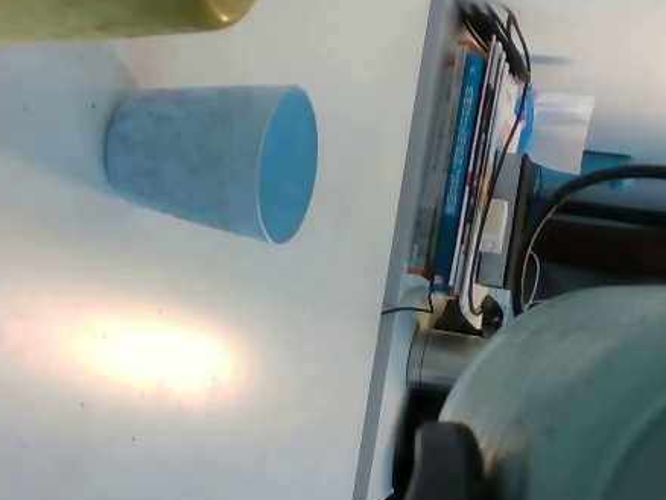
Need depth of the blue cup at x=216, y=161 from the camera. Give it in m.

0.425 m.

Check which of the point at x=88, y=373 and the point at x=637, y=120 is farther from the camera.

The point at x=637, y=120.

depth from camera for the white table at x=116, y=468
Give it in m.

0.514 m.

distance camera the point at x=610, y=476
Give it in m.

0.090 m.

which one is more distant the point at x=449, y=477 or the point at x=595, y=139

The point at x=595, y=139.

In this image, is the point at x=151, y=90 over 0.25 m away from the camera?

Yes.

